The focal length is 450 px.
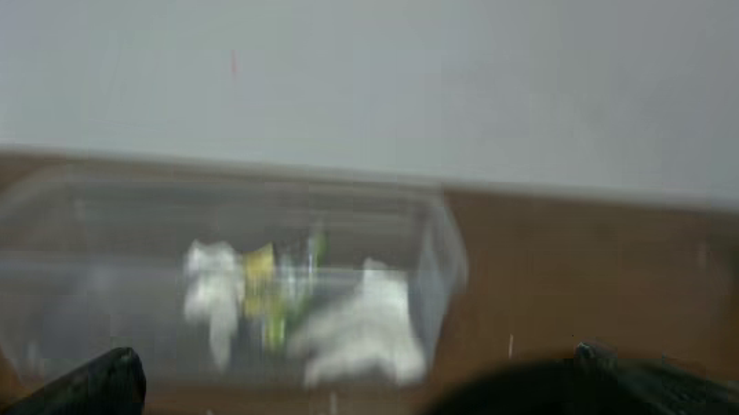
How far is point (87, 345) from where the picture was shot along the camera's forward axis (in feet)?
0.966

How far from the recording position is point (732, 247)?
0.509m

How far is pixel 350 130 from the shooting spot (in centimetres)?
60.3

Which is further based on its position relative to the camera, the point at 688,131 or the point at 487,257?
the point at 688,131

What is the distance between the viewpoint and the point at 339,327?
296mm

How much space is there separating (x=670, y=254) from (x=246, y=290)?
17.93 inches

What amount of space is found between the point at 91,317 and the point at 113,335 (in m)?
0.019

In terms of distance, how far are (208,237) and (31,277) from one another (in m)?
0.138

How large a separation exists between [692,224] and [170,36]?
0.693 metres

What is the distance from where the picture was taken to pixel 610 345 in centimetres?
35.8

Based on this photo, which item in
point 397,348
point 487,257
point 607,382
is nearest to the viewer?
point 607,382

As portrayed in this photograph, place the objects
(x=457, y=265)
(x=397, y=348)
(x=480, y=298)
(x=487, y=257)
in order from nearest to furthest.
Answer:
(x=457, y=265)
(x=397, y=348)
(x=480, y=298)
(x=487, y=257)

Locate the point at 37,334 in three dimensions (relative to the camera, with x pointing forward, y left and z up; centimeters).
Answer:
(28.9, 22.2, -8.5)

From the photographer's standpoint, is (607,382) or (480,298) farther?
(480,298)

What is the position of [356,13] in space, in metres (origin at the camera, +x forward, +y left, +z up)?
(0.539, 0.016, 0.234)

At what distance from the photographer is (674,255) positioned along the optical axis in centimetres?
48.7

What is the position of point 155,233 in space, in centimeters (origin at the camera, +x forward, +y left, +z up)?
(37.9, 18.5, -2.3)

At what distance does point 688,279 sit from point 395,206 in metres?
0.311

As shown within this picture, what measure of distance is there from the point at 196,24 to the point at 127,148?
8.41 inches

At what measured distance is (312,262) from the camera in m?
0.391

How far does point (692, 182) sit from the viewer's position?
0.605 m

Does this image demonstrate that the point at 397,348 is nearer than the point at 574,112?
Yes

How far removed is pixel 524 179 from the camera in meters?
0.618
